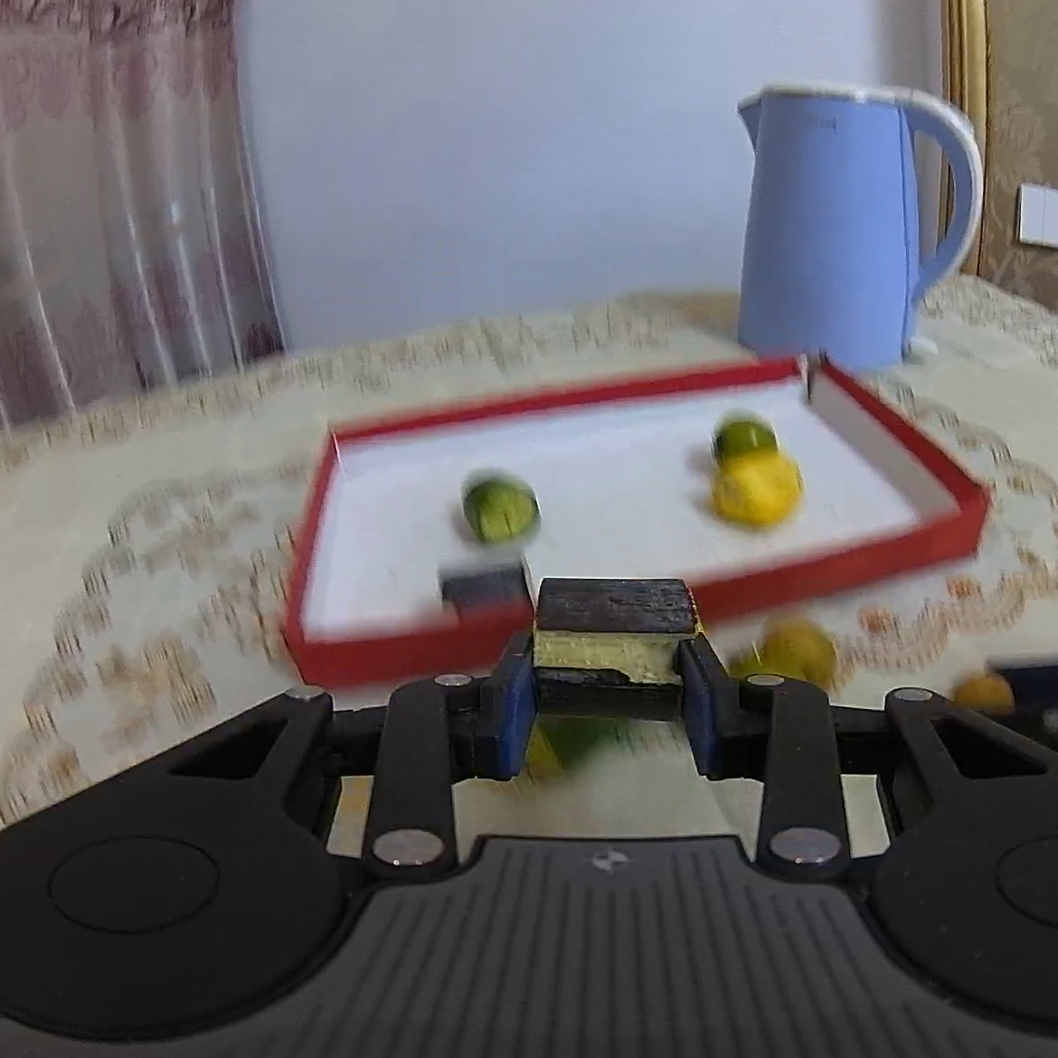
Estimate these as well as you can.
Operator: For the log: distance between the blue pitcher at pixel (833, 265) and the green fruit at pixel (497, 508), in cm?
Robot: approximately 34.2cm
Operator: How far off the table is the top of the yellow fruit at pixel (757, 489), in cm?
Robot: approximately 2.9cm
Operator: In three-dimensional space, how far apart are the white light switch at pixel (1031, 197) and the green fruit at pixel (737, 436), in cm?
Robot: approximately 84.8cm
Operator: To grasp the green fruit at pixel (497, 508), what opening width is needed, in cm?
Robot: approximately 3.6cm
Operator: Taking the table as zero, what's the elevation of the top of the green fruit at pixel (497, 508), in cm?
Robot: approximately 3.1cm
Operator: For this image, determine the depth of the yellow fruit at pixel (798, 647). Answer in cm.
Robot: approximately 23.2cm
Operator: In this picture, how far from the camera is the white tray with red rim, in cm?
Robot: approximately 38.6cm
